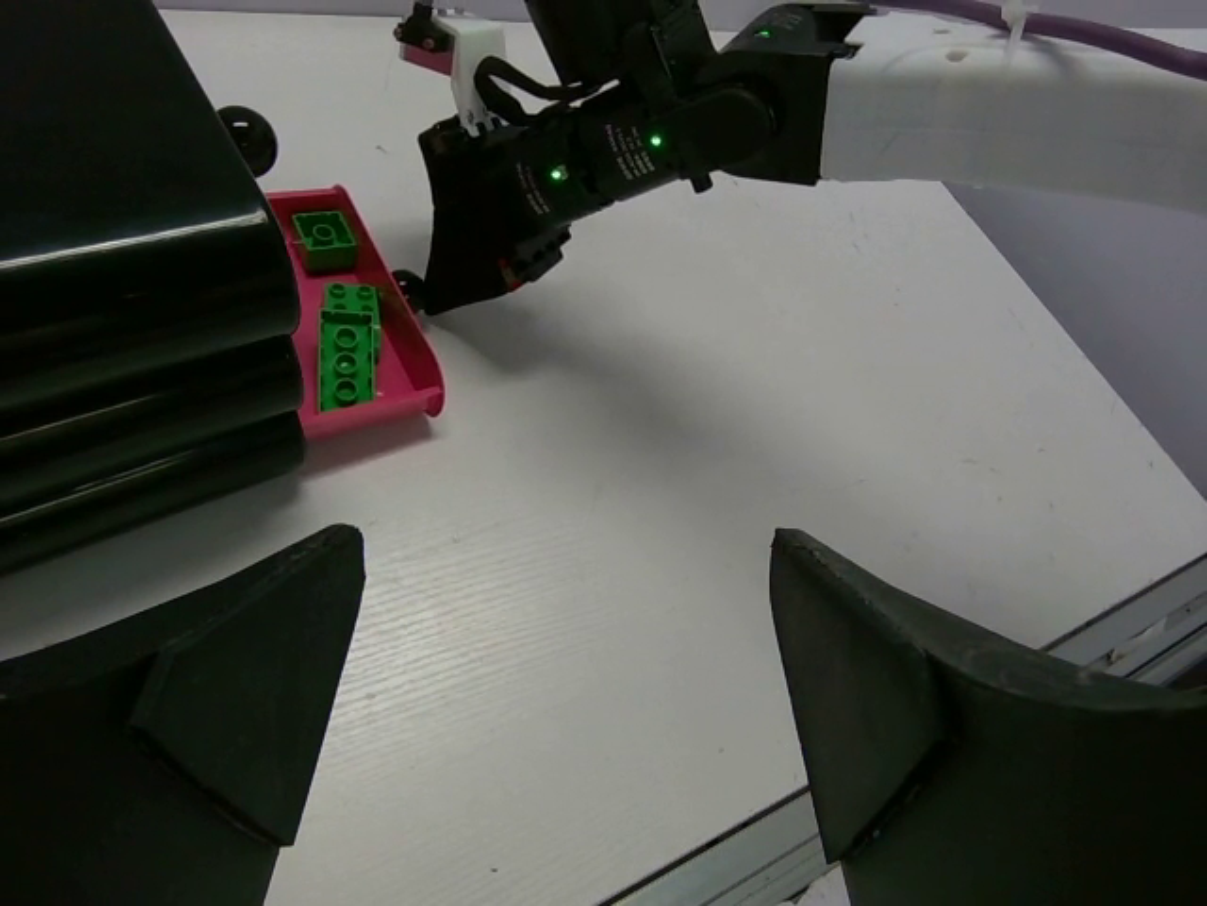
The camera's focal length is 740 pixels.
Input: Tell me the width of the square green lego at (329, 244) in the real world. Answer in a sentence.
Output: The estimated width of the square green lego at (329, 244) is 3.4 cm.
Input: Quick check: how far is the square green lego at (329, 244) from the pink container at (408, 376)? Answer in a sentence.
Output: The square green lego at (329, 244) and the pink container at (408, 376) sit about 10.5 cm from each other.
